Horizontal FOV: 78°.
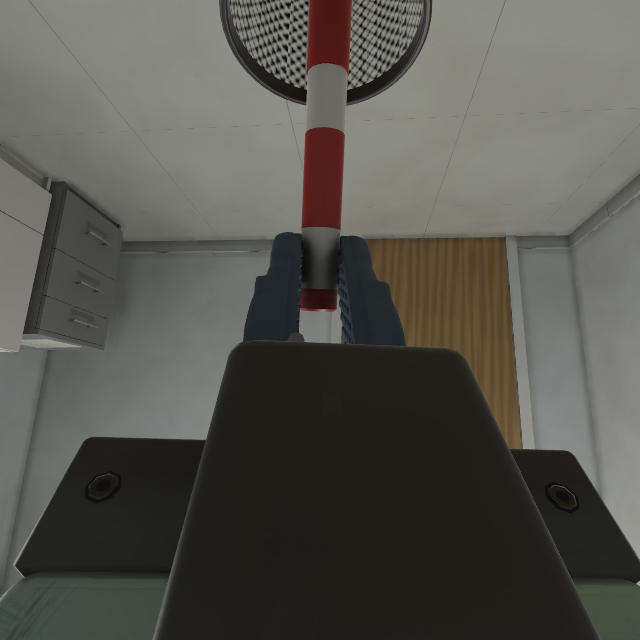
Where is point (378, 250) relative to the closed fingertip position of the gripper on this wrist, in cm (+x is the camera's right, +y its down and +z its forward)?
(33.7, -37.2, 210.8)

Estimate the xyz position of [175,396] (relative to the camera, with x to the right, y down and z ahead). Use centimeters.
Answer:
(-80.8, 42.8, 220.7)

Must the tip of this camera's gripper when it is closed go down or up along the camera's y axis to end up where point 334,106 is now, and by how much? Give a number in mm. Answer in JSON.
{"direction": "up", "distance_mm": 54}

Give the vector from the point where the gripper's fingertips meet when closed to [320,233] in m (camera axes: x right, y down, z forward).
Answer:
(0.000, -0.006, -0.011)

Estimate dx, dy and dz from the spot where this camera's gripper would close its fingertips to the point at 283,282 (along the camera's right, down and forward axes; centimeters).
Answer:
(-1.2, 1.6, -4.1)

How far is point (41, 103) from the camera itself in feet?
4.450

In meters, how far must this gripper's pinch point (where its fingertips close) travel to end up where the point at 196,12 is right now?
1.201

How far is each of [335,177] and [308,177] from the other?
11 millimetres

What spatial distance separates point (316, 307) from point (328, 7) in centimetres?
11.3

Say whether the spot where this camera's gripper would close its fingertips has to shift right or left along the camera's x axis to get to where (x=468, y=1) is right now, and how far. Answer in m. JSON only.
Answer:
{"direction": "right", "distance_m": 0.368}

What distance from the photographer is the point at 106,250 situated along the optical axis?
2088 millimetres

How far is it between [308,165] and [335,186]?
14mm

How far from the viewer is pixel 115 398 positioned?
2240 mm

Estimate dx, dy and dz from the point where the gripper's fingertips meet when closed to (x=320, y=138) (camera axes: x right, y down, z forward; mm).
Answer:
(0, -42, -13)

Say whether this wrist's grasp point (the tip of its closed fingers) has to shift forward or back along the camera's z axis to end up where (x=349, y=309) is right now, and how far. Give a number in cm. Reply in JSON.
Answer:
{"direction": "back", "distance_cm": 4.7}

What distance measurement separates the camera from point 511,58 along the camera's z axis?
1129 millimetres

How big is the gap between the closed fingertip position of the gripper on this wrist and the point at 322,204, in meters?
0.021

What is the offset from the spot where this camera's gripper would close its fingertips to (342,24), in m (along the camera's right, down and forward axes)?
(0.009, -0.085, -0.015)

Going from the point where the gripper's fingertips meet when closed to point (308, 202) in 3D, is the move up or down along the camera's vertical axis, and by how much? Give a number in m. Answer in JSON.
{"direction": "up", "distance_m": 0.018}

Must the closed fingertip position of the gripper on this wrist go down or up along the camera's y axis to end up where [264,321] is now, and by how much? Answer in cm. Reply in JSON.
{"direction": "down", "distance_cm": 2.9}
